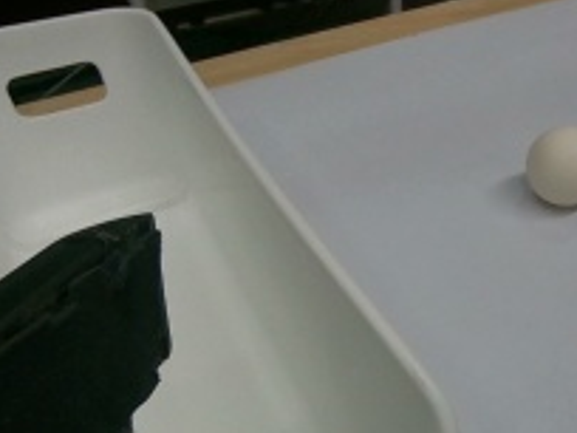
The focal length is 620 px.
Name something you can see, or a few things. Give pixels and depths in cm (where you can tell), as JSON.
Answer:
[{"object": "small white ball", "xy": [567, 165], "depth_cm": 27.3}, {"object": "long white tray", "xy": [236, 230]}]

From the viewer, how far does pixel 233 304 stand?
0.272 m

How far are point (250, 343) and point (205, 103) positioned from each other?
0.317 feet

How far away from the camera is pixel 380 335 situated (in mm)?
126

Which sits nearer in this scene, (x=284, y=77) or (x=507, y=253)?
(x=507, y=253)

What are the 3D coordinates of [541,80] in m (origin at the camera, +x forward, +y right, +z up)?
(0.404, 0.175, 0.095)

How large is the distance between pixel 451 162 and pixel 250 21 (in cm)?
202.6

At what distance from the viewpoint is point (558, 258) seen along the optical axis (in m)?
0.266

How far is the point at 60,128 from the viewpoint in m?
0.322

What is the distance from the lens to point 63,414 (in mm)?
73

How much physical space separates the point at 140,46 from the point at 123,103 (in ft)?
0.105

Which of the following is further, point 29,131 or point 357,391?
point 29,131

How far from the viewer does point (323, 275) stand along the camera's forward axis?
150 millimetres

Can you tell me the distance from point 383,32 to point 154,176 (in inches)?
11.22

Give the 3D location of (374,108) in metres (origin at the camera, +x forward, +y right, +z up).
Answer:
(0.396, 0.057, 0.070)

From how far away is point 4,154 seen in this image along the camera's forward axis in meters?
0.317

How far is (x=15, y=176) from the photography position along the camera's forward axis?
324 millimetres

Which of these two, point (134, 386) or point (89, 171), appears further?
point (89, 171)
